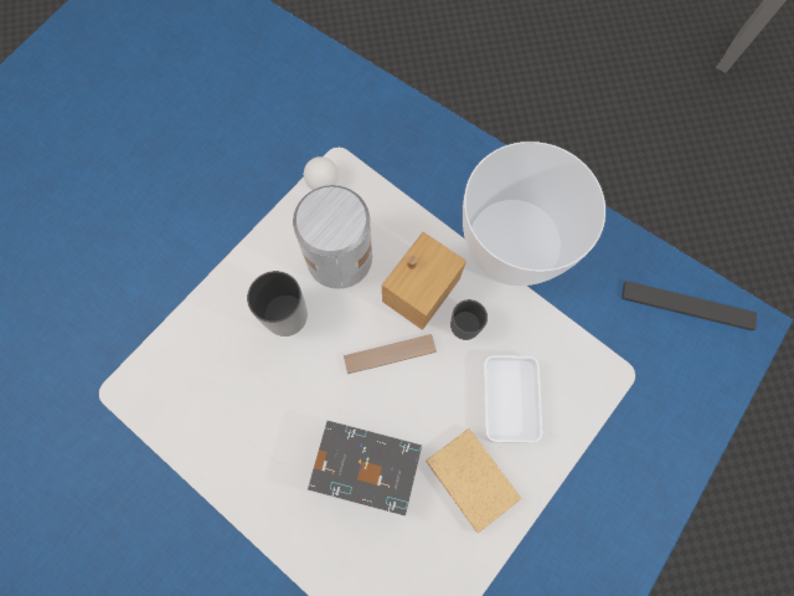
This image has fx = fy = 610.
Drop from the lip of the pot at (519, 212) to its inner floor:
0.097 metres
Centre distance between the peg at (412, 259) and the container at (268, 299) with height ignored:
0.140 metres
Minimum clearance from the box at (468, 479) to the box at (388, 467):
0.008 metres
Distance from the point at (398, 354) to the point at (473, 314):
0.093 metres
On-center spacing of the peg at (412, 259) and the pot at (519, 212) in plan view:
0.129 metres
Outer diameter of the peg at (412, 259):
0.010 metres
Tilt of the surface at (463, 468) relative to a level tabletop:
0 deg
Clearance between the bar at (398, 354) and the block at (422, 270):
0.007 metres
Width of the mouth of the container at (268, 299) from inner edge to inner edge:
0.050 metres
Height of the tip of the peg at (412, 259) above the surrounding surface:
0.014 metres
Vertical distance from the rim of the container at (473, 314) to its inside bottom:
0.034 metres
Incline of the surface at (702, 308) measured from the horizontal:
1 deg
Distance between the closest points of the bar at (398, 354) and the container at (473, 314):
0.022 metres
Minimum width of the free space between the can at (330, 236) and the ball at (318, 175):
0.039 metres
